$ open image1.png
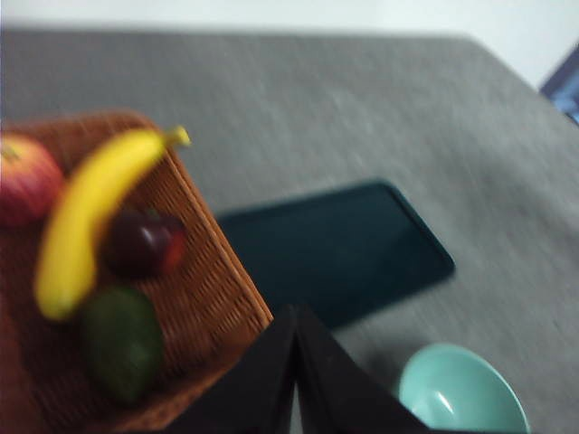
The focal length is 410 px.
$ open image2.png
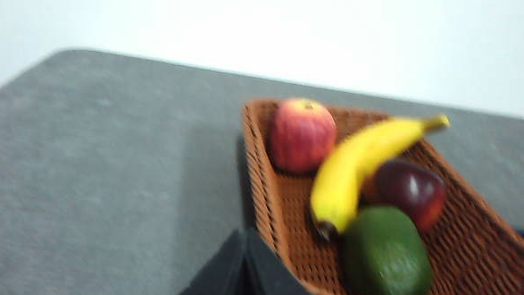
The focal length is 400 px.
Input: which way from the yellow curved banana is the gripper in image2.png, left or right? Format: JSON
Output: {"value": "left"}
